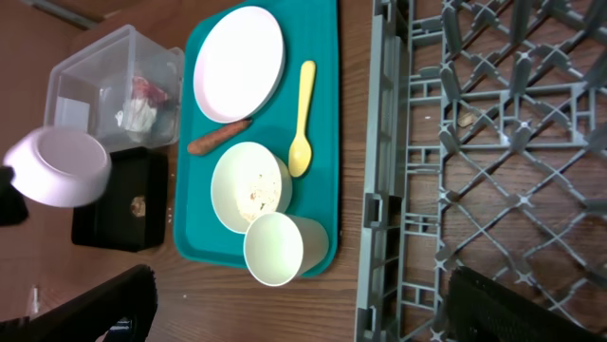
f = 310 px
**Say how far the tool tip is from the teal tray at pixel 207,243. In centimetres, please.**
roughly 43.2 centimetres

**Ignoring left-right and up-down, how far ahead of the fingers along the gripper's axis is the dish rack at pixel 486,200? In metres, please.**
Roughly 0.187 metres.

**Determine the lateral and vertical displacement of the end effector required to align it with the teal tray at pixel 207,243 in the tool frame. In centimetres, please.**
The gripper should go 15.2 centimetres left and 24.1 centimetres down.

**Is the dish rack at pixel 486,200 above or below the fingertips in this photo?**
In the photo, the dish rack at pixel 486,200 is above the fingertips.

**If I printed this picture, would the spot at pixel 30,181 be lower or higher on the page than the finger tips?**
The spot at pixel 30,181 is higher in the picture.

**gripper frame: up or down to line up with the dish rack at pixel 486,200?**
For pointing at the dish rack at pixel 486,200, the required vertical shift in the gripper's frame is down.

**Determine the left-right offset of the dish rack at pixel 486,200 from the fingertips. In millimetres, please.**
178 millimetres right or so.

